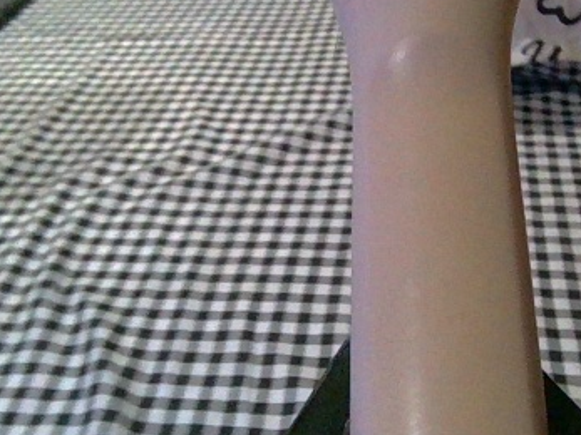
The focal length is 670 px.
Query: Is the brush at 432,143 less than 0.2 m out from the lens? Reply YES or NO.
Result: YES.
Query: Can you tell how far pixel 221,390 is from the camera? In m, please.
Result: Approximately 0.483 m.
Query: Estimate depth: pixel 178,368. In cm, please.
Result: Approximately 50.5 cm.
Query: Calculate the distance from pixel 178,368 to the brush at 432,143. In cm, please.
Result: Approximately 44.5 cm.
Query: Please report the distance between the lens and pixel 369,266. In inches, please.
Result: Approximately 3.4 in.
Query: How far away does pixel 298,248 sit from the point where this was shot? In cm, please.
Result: Approximately 58.3 cm.
